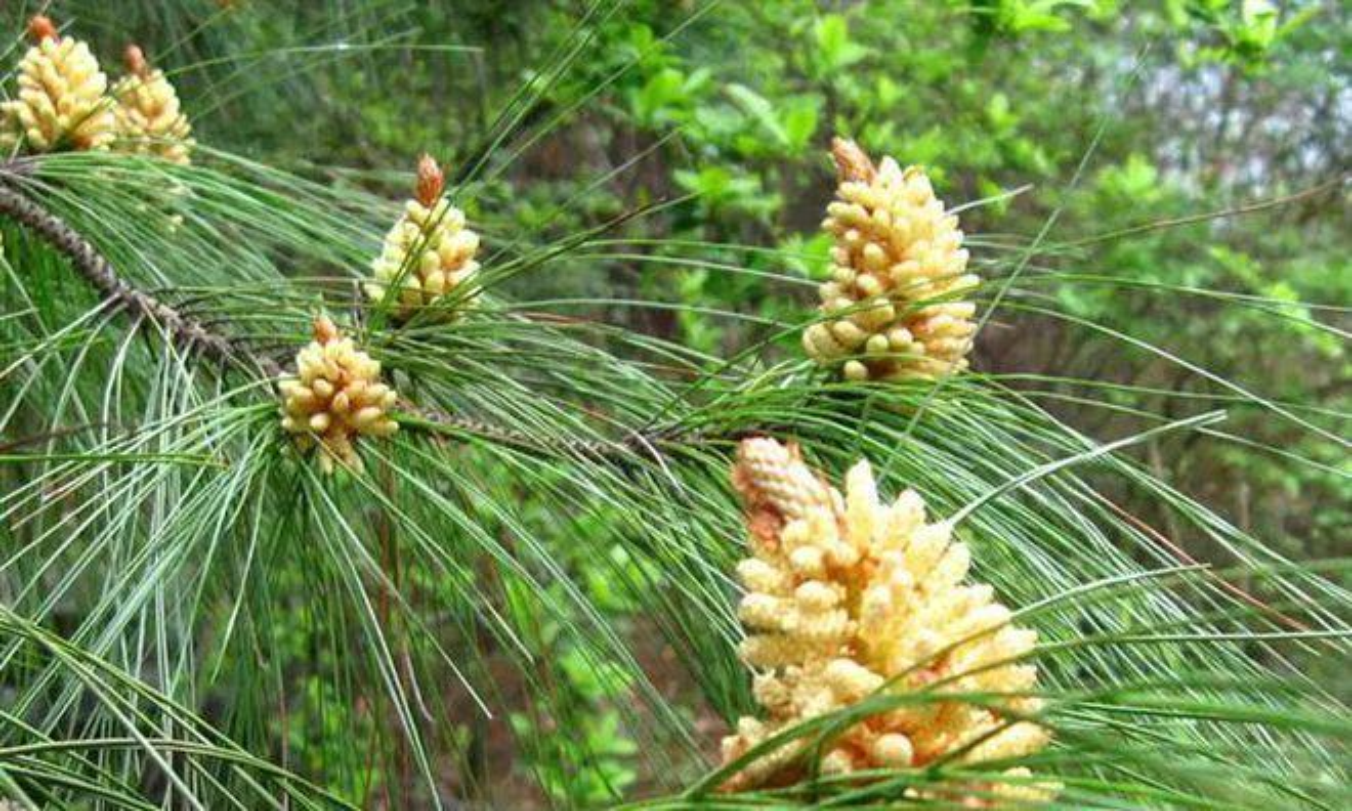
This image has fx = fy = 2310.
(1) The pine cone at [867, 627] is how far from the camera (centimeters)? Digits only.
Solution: 40.0
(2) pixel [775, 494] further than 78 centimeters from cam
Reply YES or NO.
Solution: NO
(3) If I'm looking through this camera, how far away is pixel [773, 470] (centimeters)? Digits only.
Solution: 41.1
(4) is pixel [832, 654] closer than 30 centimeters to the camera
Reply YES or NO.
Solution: NO
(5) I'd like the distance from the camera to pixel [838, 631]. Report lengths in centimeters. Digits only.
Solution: 40.0
